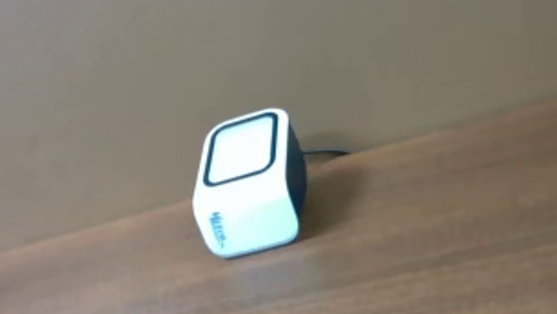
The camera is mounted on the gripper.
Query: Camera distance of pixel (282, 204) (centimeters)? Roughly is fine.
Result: About 51cm from the camera.
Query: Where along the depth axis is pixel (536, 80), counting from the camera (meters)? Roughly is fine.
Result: Looks like 0.57m.
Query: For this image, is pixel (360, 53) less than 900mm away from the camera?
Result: Yes.
